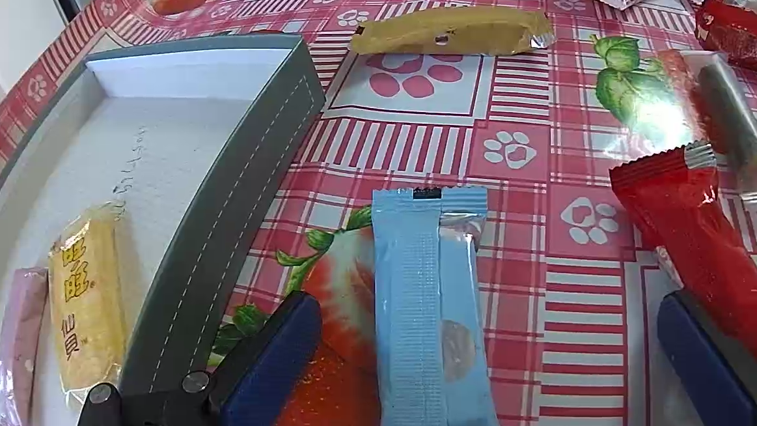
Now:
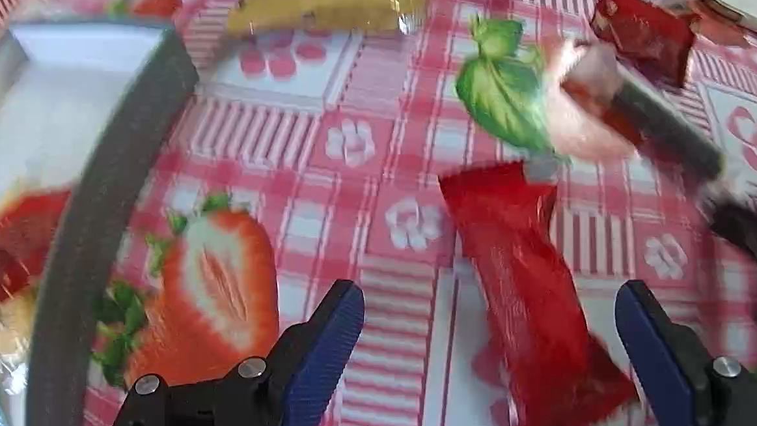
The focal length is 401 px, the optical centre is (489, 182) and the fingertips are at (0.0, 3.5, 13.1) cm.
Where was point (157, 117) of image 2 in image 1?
[289, 134]
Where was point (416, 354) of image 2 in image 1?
[614, 349]
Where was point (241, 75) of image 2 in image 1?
[375, 96]
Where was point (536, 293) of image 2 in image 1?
[726, 266]
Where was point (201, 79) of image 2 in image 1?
[328, 102]
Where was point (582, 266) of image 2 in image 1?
[746, 245]
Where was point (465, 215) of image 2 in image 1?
[642, 203]
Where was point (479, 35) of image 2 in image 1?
[602, 51]
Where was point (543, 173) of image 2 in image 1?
[701, 159]
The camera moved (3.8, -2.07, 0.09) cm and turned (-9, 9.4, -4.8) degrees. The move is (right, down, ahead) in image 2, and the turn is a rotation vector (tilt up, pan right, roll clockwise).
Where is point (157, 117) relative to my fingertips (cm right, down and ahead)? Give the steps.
In image 1: (289, 134)
Lens distortion: too large to triangulate
Depth ≈ 11.8 cm
Right of the camera ≈ -13.3 cm
Down from the camera ≈ -2.6 cm
Offset = (right, down, depth) - fingertips = (-13.3, -2.6, 11.8) - (0.0, 3.5, 13.1) = (-13.3, -6.1, -1.3) cm
Between the fingers? no
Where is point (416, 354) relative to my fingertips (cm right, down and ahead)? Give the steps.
In image 1: (614, 349)
Lens distortion: too large to triangulate
Depth ≈ 11.7 cm
Right of the camera ≈ -2.3 cm
Down from the camera ≈ 5.4 cm
Offset = (right, down, depth) - fingertips = (-2.3, 5.4, 11.7) - (0.0, 3.5, 13.1) = (-2.3, 1.9, -1.4) cm
Between the fingers? maybe
